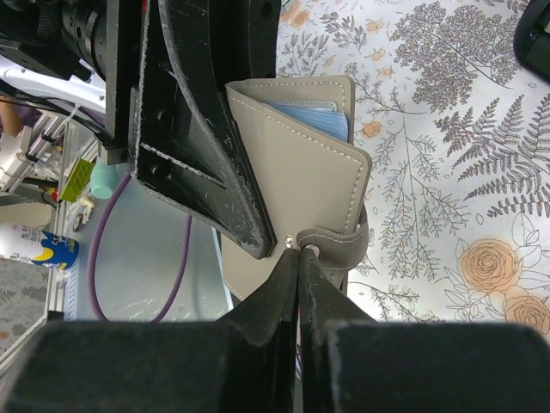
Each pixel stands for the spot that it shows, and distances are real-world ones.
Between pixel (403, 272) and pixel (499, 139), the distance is 129mm.
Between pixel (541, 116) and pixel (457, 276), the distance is 137mm.
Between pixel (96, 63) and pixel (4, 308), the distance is 2133mm.
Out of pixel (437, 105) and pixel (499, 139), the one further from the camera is pixel (437, 105).
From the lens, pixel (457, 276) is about 267mm away.
